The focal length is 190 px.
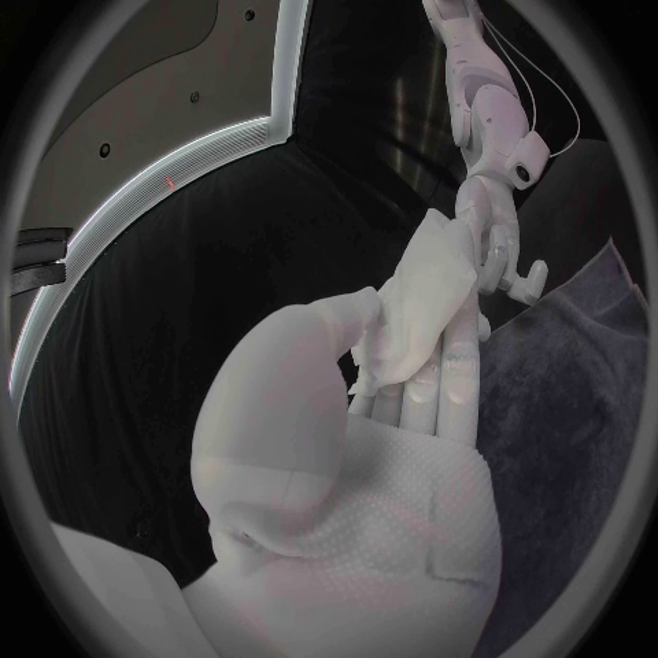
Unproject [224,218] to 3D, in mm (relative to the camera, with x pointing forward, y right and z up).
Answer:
(816, -559, 469)

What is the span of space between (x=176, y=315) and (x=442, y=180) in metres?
1.364

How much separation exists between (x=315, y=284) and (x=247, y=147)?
108.0cm

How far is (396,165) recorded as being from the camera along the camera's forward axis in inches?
34.79

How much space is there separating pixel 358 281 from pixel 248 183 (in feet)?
2.741

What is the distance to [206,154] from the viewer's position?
2.798ft

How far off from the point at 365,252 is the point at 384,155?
20.85 inches

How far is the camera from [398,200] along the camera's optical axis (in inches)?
39.22

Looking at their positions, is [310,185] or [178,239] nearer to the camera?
[178,239]

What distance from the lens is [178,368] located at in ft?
1.837

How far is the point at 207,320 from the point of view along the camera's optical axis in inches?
25.42

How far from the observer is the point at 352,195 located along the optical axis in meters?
1.054

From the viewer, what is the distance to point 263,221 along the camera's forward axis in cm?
86.4

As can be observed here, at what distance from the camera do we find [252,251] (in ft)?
2.596

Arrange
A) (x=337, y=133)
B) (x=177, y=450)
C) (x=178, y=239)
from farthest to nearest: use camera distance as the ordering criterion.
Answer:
1. (x=337, y=133)
2. (x=178, y=239)
3. (x=177, y=450)

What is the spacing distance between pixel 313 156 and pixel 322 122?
222 millimetres

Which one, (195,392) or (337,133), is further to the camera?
(337,133)

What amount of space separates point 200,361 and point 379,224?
3.498 feet

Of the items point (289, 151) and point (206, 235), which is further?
point (289, 151)

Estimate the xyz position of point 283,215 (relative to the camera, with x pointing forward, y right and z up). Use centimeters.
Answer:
(90.3, -25.4, 48.9)

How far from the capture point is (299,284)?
31.22 inches

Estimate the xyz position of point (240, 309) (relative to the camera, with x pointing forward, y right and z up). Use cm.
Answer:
(69.6, -36.3, 6.8)

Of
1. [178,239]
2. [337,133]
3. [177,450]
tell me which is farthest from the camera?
[337,133]
